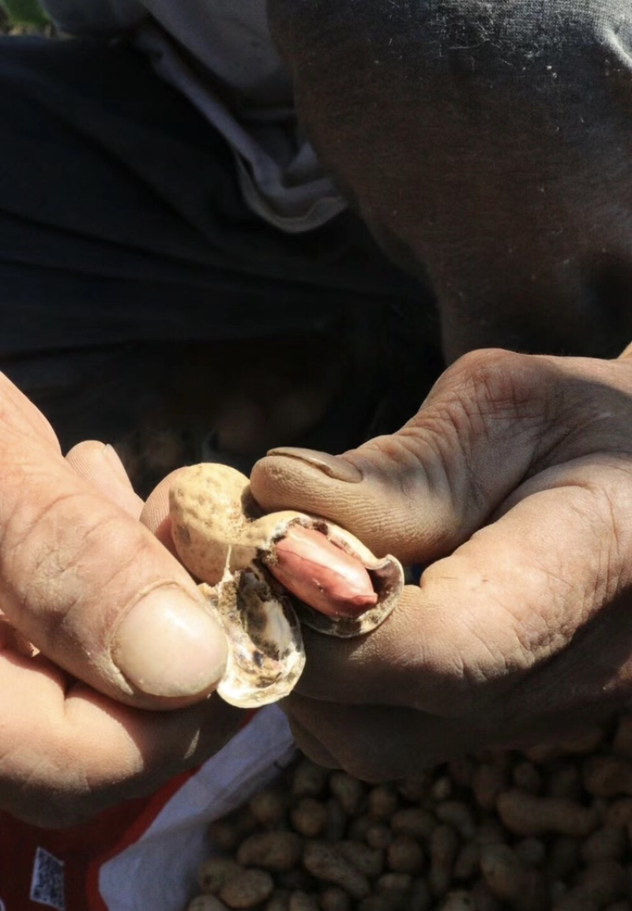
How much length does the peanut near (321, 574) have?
My estimate is 1.7cm.

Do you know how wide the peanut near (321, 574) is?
I'd estimate 1.0cm.

